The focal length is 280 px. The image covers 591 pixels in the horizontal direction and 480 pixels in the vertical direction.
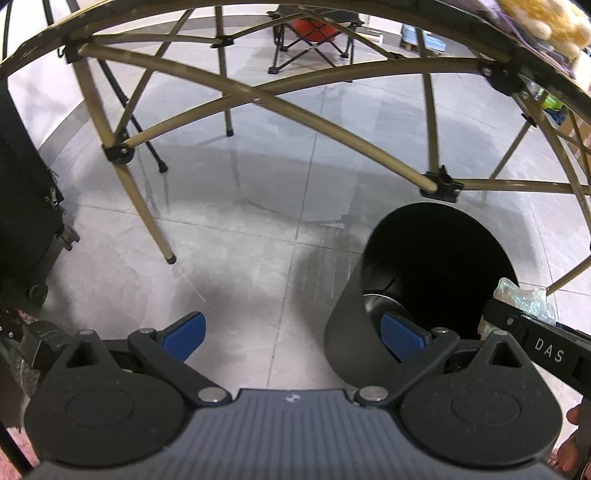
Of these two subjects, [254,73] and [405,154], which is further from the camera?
[254,73]

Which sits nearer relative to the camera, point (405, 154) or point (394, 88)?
point (405, 154)

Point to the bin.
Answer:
[350, 332]

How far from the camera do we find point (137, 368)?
0.08m

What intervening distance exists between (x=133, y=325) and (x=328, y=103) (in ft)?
2.99

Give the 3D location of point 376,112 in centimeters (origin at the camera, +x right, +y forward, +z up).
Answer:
(30.0, 88.8, 49.2)

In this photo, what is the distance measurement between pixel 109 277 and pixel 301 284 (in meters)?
0.44

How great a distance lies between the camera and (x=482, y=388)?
0.05 metres

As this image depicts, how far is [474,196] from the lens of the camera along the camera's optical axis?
0.71 meters

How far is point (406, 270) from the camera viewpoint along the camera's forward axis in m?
0.45

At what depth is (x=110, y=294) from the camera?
506 millimetres

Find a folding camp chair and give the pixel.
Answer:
(314, 37)

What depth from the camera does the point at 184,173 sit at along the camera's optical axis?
68.3 centimetres

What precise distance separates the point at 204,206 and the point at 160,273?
0.19 metres

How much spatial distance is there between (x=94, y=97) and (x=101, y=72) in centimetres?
161.7

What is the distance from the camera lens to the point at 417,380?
0.212 feet

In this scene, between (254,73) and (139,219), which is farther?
(254,73)

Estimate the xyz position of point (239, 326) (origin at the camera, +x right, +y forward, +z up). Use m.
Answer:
(-0.104, 0.500, -0.149)

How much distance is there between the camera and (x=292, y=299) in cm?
53.4
